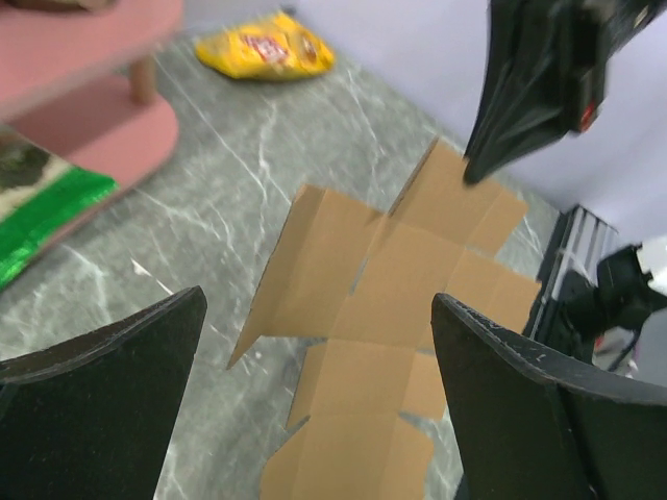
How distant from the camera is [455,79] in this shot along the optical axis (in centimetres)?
77.7

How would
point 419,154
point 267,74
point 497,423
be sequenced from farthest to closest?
point 419,154
point 267,74
point 497,423

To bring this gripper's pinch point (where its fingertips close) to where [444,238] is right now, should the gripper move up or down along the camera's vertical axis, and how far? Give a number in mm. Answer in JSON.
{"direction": "up", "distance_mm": 29}

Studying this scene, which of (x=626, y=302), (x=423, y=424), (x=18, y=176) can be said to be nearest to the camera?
(x=18, y=176)

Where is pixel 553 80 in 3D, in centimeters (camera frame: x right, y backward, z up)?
(14.8, -27.0, 11.5)

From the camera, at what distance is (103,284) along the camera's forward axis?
16.78 inches

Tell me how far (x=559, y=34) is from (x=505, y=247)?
1.529ft

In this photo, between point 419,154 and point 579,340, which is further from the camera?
point 419,154

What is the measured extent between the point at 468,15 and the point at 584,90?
0.538 m

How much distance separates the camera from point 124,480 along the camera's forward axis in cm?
9.5

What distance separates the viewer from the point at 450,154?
0.282 meters

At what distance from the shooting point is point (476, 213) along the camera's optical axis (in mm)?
329

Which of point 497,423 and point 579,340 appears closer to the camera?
point 497,423

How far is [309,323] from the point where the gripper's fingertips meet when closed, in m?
0.134

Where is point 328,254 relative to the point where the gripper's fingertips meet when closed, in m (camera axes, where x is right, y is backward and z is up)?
(0.004, -0.111, 0.016)

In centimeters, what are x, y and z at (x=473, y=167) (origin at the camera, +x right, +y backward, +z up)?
(10.2, -29.5, 6.2)

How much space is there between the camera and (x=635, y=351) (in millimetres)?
635

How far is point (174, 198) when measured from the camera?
51.0 cm

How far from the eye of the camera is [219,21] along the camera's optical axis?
0.728m

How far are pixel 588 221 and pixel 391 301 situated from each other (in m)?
0.653

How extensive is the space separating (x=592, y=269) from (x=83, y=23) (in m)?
0.793

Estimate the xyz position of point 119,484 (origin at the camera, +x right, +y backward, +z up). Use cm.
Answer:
(-4.9, -9.3, -5.3)

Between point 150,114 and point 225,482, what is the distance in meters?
0.448

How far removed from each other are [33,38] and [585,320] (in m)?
0.707

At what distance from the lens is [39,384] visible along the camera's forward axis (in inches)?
2.62

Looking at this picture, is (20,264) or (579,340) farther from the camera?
(579,340)

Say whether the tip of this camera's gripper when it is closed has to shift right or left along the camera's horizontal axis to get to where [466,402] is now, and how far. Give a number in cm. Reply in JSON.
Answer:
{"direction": "right", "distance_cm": 4.3}
